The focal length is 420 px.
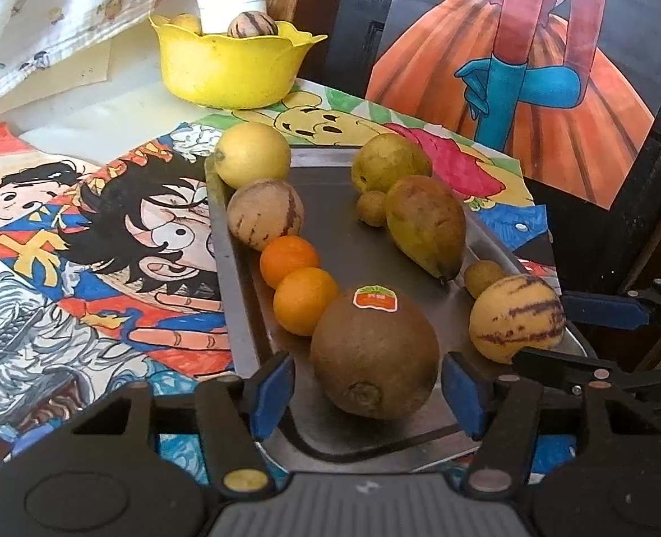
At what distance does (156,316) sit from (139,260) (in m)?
0.049

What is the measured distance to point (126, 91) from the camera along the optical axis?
45.1cm

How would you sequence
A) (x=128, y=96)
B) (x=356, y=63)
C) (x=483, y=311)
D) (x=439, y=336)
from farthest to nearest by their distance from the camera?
(x=356, y=63) > (x=128, y=96) > (x=439, y=336) > (x=483, y=311)

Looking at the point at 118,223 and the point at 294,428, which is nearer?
the point at 294,428

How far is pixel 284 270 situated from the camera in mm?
219

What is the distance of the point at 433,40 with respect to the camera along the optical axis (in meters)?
0.685

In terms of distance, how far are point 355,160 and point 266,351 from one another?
18.7cm

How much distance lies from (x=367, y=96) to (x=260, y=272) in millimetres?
655

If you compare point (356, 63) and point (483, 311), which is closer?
point (483, 311)

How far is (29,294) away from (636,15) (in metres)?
0.965

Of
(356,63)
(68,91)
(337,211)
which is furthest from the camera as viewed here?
(356,63)

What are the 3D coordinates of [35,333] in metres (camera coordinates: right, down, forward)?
(-0.145, 0.032, 0.164)

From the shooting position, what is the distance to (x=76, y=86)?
0.379m

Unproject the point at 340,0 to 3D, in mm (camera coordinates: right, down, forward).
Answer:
(9, -516, 683)

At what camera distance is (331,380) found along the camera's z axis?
0.158 meters

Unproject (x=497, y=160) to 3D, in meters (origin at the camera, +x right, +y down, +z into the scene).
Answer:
(0.227, -0.148, 0.523)

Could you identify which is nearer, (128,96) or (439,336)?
(439,336)

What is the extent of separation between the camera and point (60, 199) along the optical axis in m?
0.253

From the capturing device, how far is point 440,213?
0.253 meters

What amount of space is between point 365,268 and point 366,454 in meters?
0.133

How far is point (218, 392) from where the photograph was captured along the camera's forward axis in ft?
0.312

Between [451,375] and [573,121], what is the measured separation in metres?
0.792

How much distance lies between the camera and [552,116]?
0.700 m
